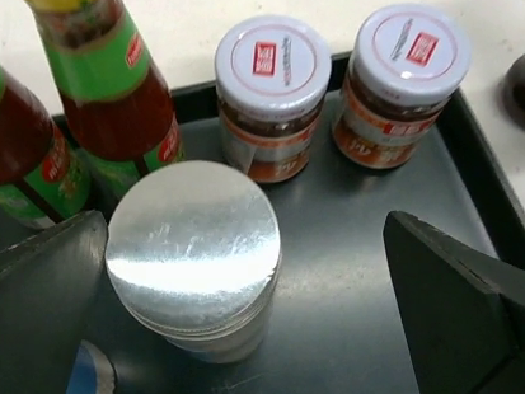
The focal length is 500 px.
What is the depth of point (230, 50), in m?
0.260
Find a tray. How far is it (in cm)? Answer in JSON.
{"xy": [326, 393], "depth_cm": 27.9}
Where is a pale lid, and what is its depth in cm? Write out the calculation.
Location: (272, 59)
Edges: (215, 67), (331, 67)
Apparent size = 331 - 215 = 116 px
Physical size ≈ 6.0 cm
Distance = focal length * physical size / apparent size = 500 * 6.0 / 116 = 25.9 cm
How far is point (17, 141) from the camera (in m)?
0.225
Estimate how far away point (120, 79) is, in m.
0.202
